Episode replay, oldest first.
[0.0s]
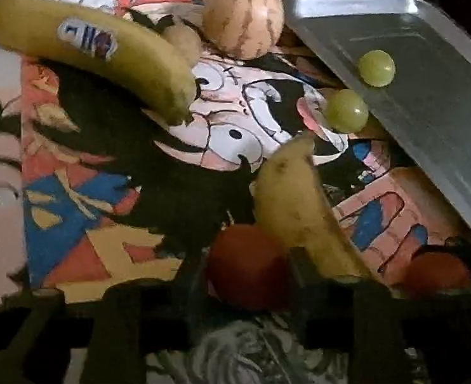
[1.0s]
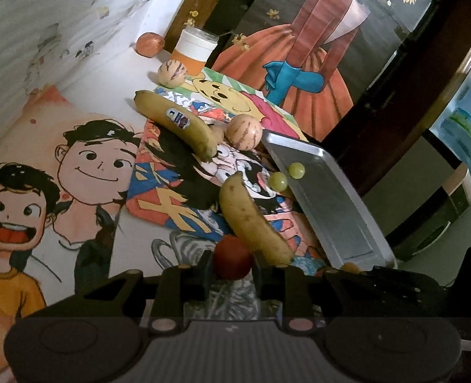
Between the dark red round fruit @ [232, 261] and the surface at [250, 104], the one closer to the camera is the dark red round fruit @ [232, 261].
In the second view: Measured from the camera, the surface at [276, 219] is 26.9 centimeters away.
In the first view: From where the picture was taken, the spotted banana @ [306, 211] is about 17.2 centimeters away.
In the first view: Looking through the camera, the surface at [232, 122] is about 24.9 centimeters away.
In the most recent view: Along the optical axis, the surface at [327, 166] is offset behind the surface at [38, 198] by 34.0 centimeters.
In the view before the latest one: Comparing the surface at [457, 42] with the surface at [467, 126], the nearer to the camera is the surface at [467, 126].
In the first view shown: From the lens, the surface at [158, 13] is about 30.3 centimeters away.
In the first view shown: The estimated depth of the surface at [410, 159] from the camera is 27.8 centimeters.
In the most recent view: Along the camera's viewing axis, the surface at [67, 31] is 12.9 centimeters out.
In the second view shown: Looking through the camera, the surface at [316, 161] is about 45.2 centimeters away.
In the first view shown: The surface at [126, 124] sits 22.3 centimeters from the camera.
